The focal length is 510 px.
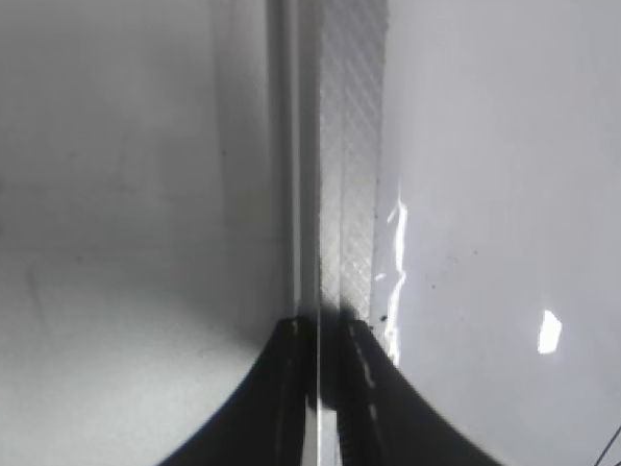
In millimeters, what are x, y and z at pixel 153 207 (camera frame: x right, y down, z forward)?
(-29, -5, 95)

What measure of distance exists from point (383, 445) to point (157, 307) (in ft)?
0.173

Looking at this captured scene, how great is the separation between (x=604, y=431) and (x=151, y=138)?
194 mm

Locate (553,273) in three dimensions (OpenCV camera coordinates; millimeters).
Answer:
(68, 11, 146)

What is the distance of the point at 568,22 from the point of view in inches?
4.67

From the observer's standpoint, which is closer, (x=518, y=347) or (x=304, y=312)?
(x=304, y=312)

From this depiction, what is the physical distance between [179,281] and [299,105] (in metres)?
0.042

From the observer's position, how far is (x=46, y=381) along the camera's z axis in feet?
0.324

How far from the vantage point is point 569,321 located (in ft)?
0.518

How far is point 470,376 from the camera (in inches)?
5.80

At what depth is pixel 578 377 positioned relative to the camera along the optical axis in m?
0.172

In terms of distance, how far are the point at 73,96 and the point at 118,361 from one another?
52 mm

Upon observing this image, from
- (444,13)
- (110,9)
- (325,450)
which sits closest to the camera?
(110,9)

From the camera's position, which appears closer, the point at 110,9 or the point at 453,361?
the point at 110,9

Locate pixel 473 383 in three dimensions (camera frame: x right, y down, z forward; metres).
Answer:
(0.047, 0.043, 0.149)

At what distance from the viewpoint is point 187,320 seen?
0.106 meters

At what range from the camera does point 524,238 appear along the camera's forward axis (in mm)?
136

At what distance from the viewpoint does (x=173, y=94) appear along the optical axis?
0.294ft

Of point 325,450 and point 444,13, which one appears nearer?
point 444,13

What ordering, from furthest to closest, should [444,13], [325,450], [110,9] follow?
[325,450] → [444,13] → [110,9]

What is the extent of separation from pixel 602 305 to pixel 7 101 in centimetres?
16.7

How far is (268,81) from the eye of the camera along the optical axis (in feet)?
0.314

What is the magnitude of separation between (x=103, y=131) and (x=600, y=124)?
0.121 meters
